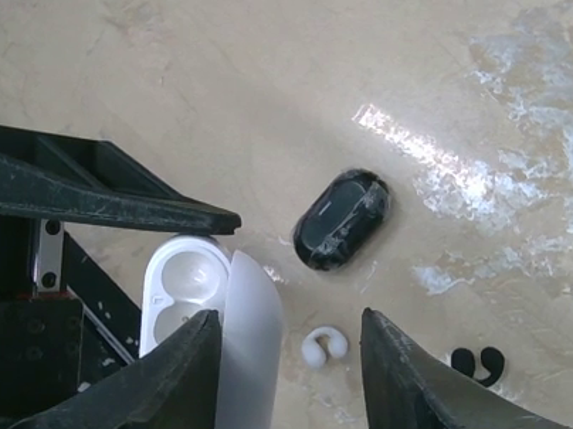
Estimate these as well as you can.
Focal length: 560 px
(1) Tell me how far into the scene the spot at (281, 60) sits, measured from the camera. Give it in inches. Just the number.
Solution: 15.4
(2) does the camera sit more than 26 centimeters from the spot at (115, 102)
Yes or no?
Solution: yes
